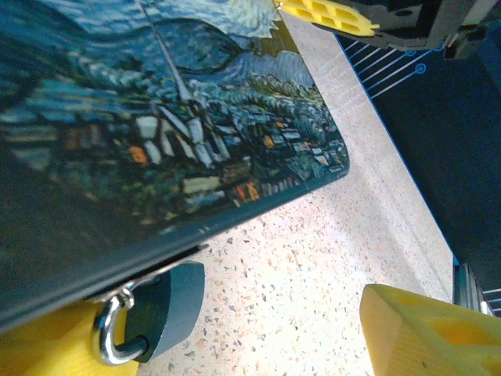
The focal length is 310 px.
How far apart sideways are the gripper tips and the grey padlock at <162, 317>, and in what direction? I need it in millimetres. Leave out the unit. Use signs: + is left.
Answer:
26
